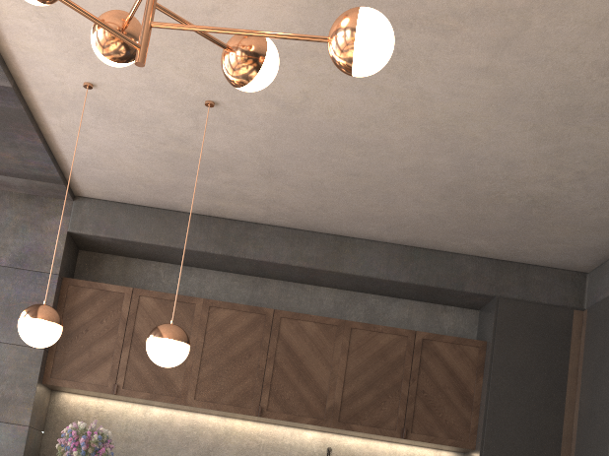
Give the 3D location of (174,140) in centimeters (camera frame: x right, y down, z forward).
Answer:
(-83, -55, 565)

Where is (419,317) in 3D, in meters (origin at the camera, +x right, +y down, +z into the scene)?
(0.96, 0.75, 7.29)

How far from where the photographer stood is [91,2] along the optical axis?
168 inches

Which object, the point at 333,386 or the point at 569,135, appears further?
the point at 333,386

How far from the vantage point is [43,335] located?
4.51 m

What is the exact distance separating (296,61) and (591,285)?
3.49 m

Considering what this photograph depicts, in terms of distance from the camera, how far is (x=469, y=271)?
273 inches

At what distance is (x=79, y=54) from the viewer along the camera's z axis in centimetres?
476

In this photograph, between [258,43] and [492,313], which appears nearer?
[258,43]

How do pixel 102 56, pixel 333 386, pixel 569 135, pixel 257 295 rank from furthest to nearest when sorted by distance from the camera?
pixel 257 295
pixel 333 386
pixel 569 135
pixel 102 56

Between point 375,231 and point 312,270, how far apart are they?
58 cm

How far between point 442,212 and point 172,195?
1994 millimetres

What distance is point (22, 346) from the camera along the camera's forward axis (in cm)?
649

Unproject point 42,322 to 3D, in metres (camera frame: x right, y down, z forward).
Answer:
(-1.38, 0.49, 4.51)

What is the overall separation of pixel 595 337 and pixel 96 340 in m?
3.78

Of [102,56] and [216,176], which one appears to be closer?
[102,56]

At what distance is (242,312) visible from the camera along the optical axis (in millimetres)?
6838

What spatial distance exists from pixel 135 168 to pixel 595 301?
3.57m

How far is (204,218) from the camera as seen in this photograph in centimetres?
692

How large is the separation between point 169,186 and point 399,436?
8.45 feet

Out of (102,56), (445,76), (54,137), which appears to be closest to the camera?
(102,56)

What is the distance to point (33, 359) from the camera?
254 inches

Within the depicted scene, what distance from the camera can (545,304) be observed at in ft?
22.6
